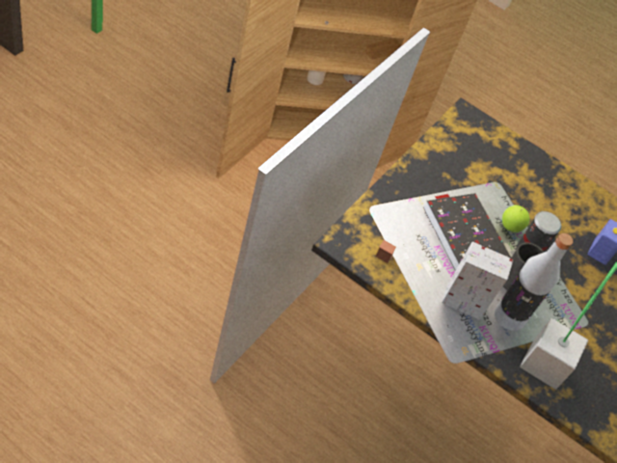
<question>Give me the direct distance from the surface at (282, 369) to the book at (463, 226). Reply in plain English.</question>
<answer>I get 0.97 meters.</answer>
<question>What's the depth to the surface at (256, 145)? Reply in plain English.</question>
<answer>The camera is 3.39 meters from the surface at (256, 145).</answer>
<question>So how far away from us is the box at (477, 281) in this picture? Reply in plain English.</question>
<answer>1.88 meters from the camera.</answer>
